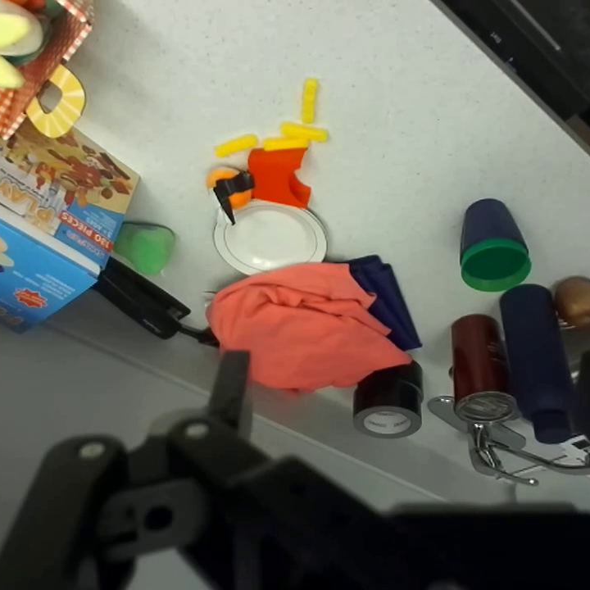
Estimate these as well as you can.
[INFO] distance from camera to the coral cloth: 87.6 centimetres
[INFO] width across the white plate at 274,238: 14.9 centimetres
[INFO] dist the coral cloth at 292,316 to the white plate at 274,238: 13.0 centimetres
[INFO] the white plate at 274,238 camera distance: 80.6 centimetres
